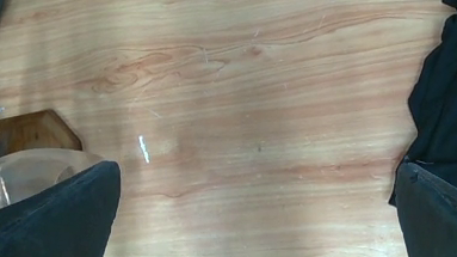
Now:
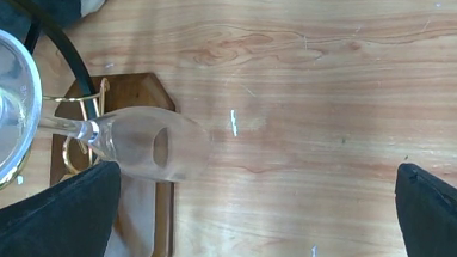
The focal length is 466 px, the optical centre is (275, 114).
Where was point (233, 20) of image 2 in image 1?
[127, 43]
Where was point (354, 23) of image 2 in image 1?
[252, 28]
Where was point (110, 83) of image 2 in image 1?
[1, 127]
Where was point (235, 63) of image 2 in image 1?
[137, 87]
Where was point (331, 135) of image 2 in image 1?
[245, 145]
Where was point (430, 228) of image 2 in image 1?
on the gripper
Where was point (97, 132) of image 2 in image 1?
out of view
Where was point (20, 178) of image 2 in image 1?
out of view
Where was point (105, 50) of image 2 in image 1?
out of view
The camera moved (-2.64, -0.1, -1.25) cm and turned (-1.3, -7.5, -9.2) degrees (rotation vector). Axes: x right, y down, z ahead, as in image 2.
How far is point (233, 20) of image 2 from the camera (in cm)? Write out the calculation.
Same point in image 1: (127, 43)
Lens distortion: small
With the camera's turn undone = (127, 43) rotated by (1.3, 7.5, 9.2) degrees = (205, 17)
Disparity in x = 205 − 233 = -28 px
Pixels from centre = 205 − 275 = -70 px
Depth = (focal length × move right − pixels from centre × move ahead) / disparity = (466 × (-2.64) − (-70) × (-1.25)) / (-28) = (-1230.24 − 87.5) / (-28) = -1317.74 / (-28) = 47.1 cm
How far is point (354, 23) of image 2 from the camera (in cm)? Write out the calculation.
Same point in image 1: (252, 28)
Lens distortion: small
With the camera's turn undone = (252, 28) rotated by (1.3, 7.5, 9.2) degrees = (328, 19)
Disparity in x = 328 − 354 = -26 px
Pixels from centre = 328 − 275 = 53 px
Depth = (focal length × move right − pixels from centre × move ahead) / disparity = (466 × (-2.64) − 53 × (-1.25)) / (-26) = (-1230.24 − (-66.25)) / (-26) = -1163.99 / (-26) = 44.8 cm
